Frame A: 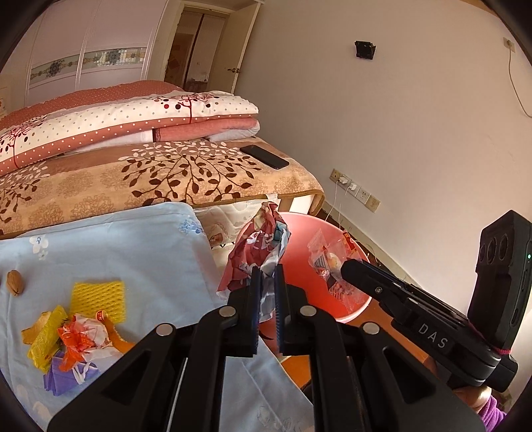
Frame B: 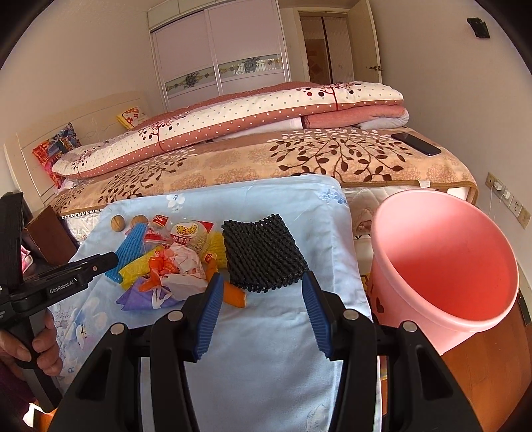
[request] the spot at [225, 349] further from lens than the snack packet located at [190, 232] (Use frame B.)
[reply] no
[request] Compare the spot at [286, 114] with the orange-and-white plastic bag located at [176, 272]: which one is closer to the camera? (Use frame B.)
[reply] Going with the orange-and-white plastic bag located at [176, 272].
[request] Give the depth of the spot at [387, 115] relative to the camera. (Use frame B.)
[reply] Looks like 50.6 cm.
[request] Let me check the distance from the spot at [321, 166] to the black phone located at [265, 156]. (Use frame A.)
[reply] About 100.6 cm.
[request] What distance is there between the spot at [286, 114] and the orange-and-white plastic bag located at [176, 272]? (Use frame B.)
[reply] Looks like 55.0 cm.
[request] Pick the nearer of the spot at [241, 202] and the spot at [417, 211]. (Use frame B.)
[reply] It looks like the spot at [417, 211] is nearer.
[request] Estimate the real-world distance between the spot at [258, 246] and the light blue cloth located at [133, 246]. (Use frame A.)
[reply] I'd say 22.4 cm.
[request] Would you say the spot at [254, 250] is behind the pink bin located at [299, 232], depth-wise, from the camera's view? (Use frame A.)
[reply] no
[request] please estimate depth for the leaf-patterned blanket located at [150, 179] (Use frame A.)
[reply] Roughly 38.2 cm.
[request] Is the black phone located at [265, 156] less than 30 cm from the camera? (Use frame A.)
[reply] no
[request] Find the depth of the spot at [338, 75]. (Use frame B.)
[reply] The spot at [338, 75] sits about 254.1 cm away.
